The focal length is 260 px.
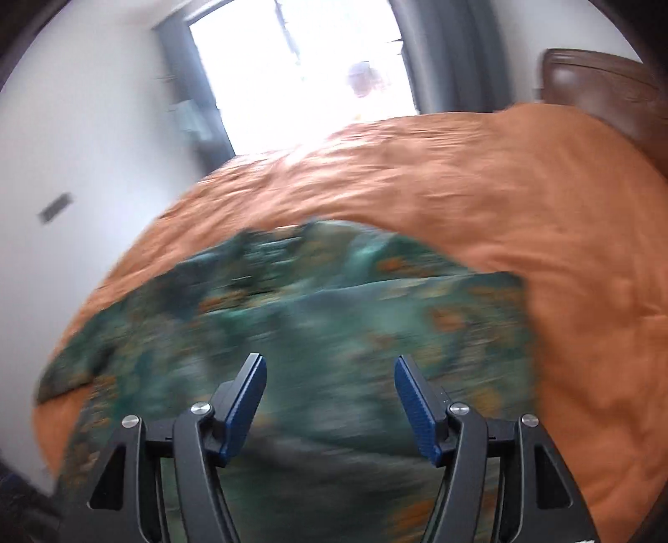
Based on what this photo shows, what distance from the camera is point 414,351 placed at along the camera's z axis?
168 mm

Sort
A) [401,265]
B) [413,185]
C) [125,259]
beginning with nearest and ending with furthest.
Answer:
[401,265]
[413,185]
[125,259]

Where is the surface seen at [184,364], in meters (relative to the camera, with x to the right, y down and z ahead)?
(-0.148, 0.077, 0.220)

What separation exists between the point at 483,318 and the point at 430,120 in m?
0.96

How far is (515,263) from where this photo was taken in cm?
23.4

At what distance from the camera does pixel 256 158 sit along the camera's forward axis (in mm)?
944

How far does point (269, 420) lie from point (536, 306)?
0.26 m

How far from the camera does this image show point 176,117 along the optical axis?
1691 millimetres

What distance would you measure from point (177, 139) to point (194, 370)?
2.49 meters

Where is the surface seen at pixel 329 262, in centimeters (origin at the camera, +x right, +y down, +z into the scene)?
(-0.2, -2.9, 29.0)

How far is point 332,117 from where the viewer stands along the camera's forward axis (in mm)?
2224

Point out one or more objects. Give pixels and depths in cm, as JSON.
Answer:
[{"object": "blurred jacket", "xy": [292, 318], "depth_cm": 21.9}]

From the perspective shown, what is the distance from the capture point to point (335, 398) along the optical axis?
15.7cm

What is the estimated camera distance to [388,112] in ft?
6.96

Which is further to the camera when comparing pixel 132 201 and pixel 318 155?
pixel 132 201

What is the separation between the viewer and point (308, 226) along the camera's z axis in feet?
1.19

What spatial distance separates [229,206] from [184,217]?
210 millimetres

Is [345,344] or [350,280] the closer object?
[345,344]
